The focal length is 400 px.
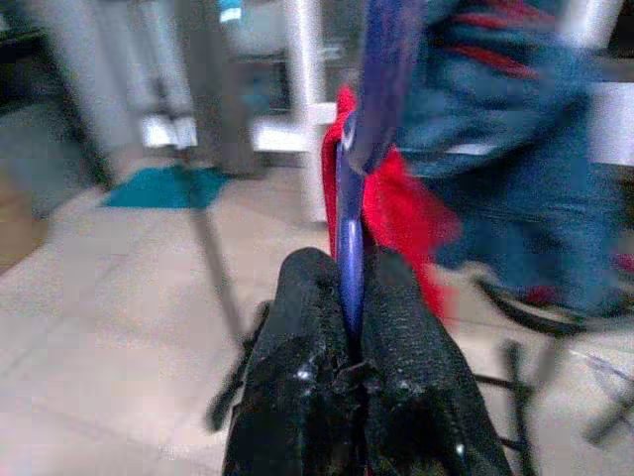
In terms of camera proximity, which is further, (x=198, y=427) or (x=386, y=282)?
(x=198, y=427)

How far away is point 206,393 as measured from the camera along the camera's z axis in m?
0.915

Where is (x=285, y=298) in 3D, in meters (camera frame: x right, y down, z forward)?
(-0.006, 0.013, 0.074)

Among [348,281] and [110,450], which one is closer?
[348,281]

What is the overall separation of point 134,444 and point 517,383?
83.3cm

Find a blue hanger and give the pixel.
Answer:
(367, 110)

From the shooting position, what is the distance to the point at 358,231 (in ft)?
0.262

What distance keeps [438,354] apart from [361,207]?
0.104ft

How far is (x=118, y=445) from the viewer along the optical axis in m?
0.843

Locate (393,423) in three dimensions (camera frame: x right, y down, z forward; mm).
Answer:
(11, 27, 55)

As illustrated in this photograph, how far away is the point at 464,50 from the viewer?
18.77 inches

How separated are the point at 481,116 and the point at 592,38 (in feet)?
1.717

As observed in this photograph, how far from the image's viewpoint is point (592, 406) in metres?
0.827

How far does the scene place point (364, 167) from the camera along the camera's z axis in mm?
65

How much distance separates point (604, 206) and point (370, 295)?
16.58 inches

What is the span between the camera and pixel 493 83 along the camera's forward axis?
0.464m

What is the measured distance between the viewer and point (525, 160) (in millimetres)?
422

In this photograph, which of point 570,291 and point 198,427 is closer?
point 570,291
